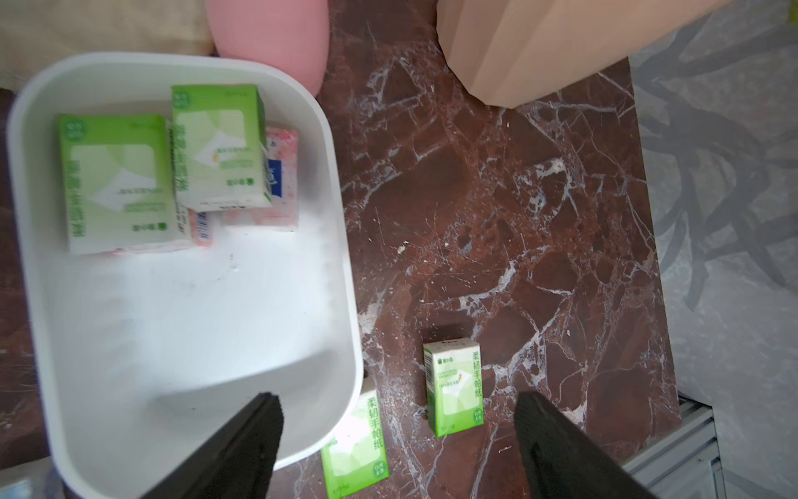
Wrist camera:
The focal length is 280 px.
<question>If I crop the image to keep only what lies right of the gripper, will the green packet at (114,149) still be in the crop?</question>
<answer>no</answer>
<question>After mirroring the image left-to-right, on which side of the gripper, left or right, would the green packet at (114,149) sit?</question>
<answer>right</answer>
